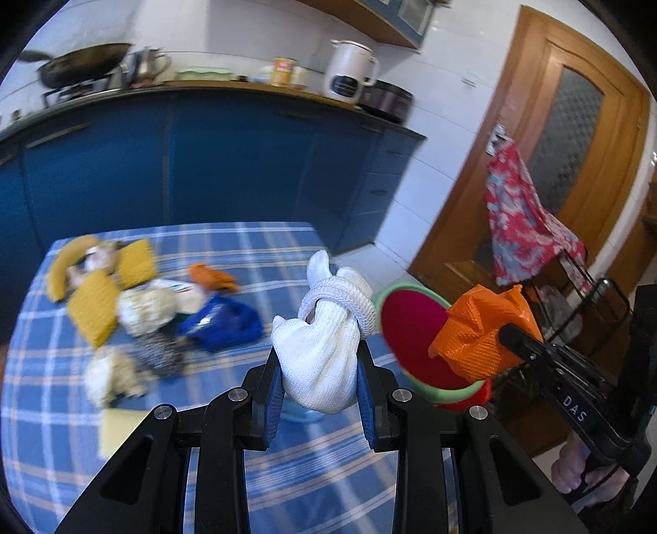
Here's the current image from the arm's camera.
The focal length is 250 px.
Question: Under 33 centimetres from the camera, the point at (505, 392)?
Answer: No

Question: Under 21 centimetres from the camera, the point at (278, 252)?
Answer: No

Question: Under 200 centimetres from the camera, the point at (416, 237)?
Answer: Yes

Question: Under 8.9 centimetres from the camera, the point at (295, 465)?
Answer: No

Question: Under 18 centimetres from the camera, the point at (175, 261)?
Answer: No

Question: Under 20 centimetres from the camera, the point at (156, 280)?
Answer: No

